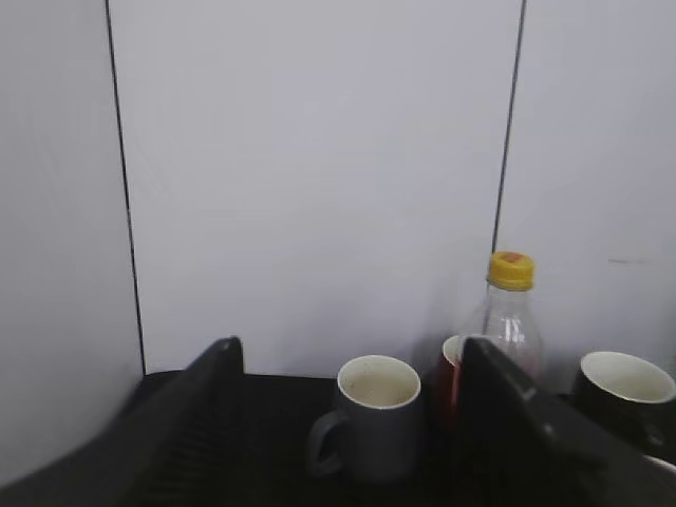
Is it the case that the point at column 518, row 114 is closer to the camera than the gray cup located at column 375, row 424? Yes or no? no
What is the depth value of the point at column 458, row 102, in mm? about 517 mm
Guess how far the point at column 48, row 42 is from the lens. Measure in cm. about 42 cm
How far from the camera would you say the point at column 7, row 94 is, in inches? about 15 in
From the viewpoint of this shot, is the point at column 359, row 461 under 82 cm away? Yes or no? yes
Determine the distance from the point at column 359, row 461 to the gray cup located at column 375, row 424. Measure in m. about 0.04 m
